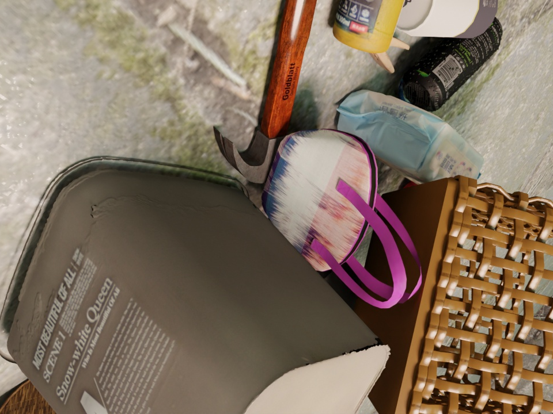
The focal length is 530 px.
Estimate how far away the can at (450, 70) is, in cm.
58.3
